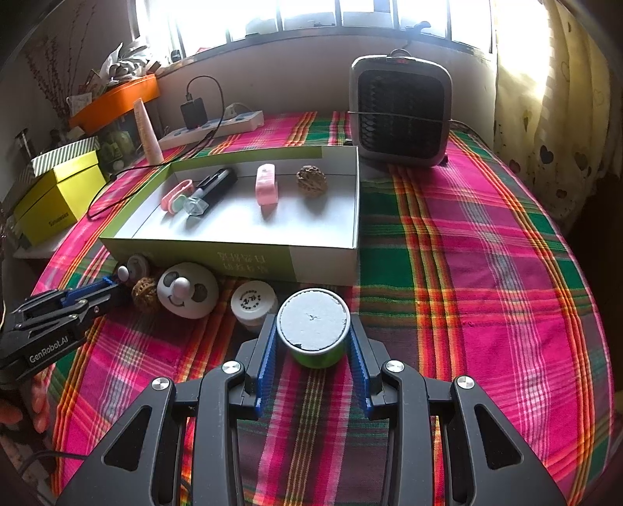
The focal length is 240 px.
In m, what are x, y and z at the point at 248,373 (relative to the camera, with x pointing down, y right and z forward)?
(0.039, -0.021, 0.075)

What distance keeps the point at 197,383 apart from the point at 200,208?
0.18 metres

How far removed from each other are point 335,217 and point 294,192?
0.06 meters

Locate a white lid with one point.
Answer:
[313,319]

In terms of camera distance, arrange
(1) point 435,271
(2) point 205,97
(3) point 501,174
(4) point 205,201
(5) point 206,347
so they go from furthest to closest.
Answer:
1. (2) point 205,97
2. (3) point 501,174
3. (4) point 205,201
4. (1) point 435,271
5. (5) point 206,347

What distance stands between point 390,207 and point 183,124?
2.127 ft

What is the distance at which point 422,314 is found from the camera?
0.13m

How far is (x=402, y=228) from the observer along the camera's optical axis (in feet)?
0.60

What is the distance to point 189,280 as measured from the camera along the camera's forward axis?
0.14 meters

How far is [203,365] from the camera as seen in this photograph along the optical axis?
0.12 metres

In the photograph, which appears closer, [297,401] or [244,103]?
[297,401]

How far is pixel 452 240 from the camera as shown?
0.559ft

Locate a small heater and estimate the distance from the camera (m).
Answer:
(401,113), 0.206 m

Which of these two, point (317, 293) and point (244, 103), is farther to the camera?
point (244, 103)

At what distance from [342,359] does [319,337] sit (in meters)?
0.03

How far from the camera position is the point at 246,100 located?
50.1 cm

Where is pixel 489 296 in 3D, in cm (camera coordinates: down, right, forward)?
(2.5, 12.7, 13.3)

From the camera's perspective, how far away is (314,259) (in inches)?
5.40

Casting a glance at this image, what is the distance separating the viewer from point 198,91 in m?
0.48
